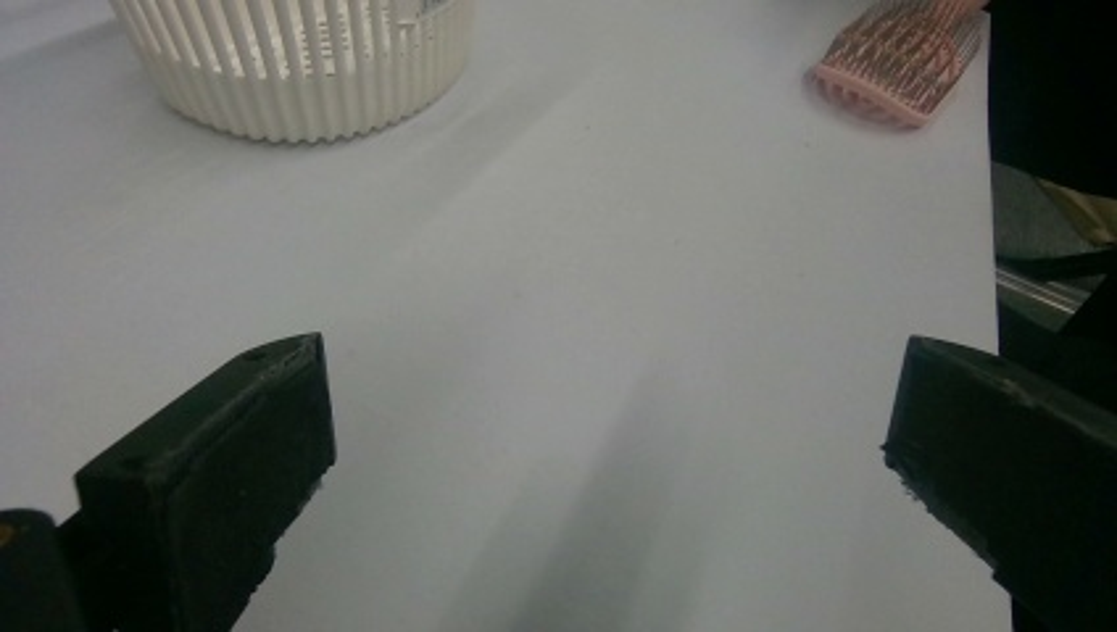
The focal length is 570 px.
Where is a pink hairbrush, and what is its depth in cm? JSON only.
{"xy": [889, 69], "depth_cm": 31.1}
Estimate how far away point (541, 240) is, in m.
0.224
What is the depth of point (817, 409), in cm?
19.5
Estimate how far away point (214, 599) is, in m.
0.063
